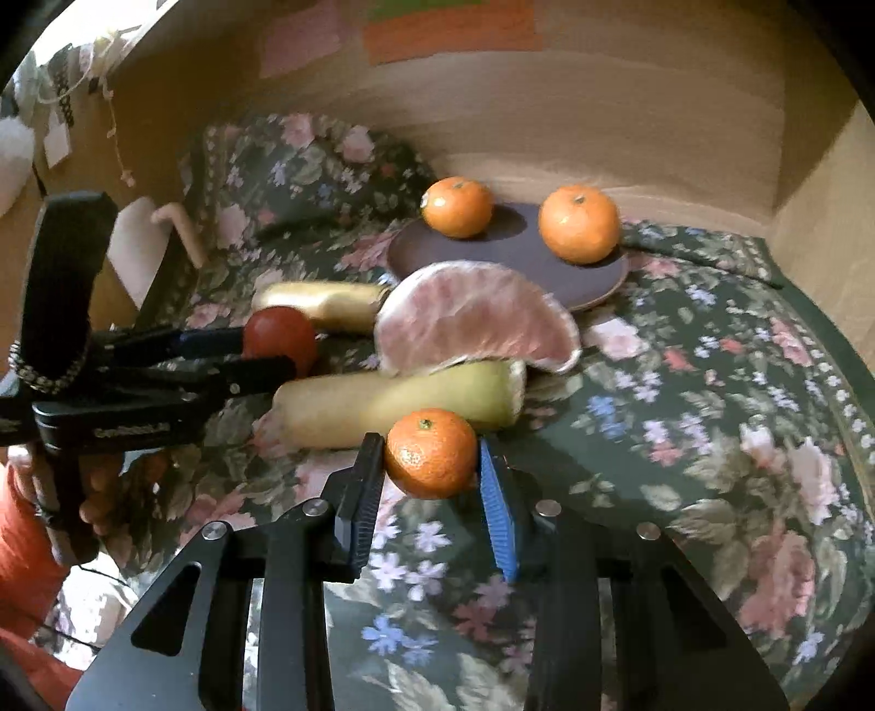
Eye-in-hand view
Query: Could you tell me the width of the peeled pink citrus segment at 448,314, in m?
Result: 0.043 m.
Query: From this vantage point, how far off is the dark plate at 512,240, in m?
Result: 0.286 m.
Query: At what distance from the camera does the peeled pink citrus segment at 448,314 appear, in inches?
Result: 5.7 in.
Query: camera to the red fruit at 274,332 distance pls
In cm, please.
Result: 17.3 cm.
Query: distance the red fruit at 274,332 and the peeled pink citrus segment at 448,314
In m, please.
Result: 0.097 m.
